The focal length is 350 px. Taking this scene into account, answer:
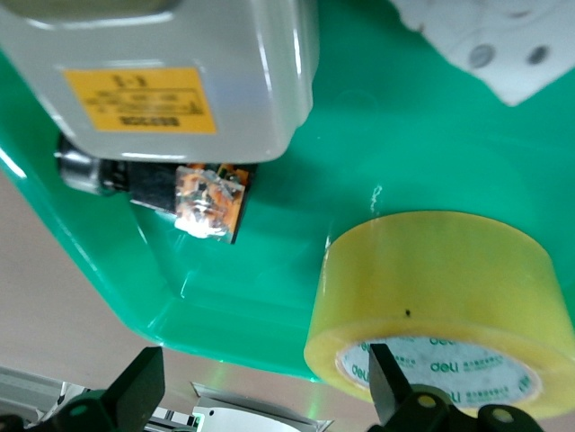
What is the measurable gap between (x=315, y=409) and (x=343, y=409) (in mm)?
42

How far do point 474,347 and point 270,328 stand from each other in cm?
12.9

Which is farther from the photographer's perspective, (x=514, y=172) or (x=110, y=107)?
(x=514, y=172)

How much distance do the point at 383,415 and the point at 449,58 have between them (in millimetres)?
119

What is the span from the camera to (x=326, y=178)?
139 millimetres

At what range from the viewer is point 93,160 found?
11.6cm

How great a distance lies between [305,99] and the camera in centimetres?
8.1

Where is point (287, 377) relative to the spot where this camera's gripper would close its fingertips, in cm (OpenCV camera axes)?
(0.7, 9.3, 17.9)

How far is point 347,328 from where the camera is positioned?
0.13 metres

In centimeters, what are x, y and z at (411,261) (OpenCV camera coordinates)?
(4.6, 1.6, 13.2)

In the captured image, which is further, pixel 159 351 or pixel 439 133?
pixel 159 351

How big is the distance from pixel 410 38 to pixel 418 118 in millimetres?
26

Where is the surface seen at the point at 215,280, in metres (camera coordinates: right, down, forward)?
(-0.048, 0.039, 0.223)

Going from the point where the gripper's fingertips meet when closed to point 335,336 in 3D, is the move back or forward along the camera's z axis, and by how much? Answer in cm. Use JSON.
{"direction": "back", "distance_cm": 2.5}

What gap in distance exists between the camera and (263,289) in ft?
0.72

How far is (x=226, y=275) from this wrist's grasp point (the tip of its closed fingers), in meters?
0.07

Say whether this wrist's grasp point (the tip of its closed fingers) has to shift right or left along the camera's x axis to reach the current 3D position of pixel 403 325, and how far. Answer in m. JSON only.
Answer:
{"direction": "right", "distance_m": 0.050}

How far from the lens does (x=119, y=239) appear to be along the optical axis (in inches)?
7.70

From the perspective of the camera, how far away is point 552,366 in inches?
4.73

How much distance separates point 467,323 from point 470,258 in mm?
25

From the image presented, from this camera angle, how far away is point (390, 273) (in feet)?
0.43

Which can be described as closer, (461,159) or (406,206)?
(461,159)

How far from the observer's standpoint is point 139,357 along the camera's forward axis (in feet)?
0.45

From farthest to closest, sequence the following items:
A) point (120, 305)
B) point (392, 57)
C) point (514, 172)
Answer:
point (120, 305), point (514, 172), point (392, 57)

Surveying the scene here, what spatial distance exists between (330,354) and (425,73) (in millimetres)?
116

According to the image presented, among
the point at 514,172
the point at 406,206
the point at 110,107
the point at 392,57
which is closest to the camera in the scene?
the point at 110,107

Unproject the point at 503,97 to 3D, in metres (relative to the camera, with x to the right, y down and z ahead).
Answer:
(0.044, -0.025, 0.072)
